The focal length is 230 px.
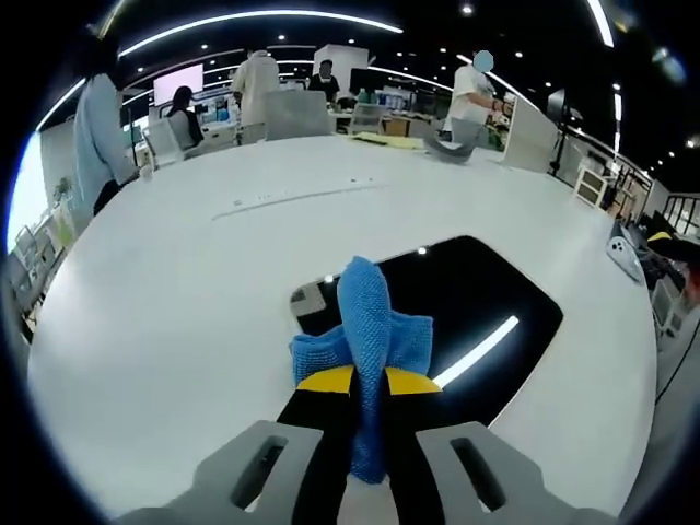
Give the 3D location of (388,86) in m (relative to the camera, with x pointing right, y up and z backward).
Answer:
(0.675, 4.580, -4.537)

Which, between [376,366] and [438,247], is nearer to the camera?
[376,366]

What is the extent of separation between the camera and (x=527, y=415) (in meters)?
0.11

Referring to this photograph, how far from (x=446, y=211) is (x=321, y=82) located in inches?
178.37

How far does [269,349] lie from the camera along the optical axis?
14.3cm

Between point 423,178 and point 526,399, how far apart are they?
44.1cm

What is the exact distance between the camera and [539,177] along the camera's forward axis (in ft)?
2.88

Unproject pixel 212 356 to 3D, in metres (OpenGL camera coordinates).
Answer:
(-0.106, -0.063, -0.130)

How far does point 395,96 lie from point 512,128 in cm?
527.8

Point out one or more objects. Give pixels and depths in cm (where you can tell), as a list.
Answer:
- flat dark mirror [470,317]
- blue cleaning cloth [370,334]: 11.5 cm
- white table [175,328]: 14.0 cm

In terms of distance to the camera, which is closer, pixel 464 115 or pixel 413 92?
pixel 464 115

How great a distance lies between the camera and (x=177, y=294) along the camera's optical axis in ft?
0.55

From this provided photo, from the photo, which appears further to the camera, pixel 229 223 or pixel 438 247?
pixel 229 223

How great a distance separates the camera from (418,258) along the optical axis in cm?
22.5

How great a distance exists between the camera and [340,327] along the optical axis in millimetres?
127

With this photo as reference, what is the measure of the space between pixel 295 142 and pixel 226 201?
1.666ft

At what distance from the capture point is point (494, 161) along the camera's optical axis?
34.58 inches

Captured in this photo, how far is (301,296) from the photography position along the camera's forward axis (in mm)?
177
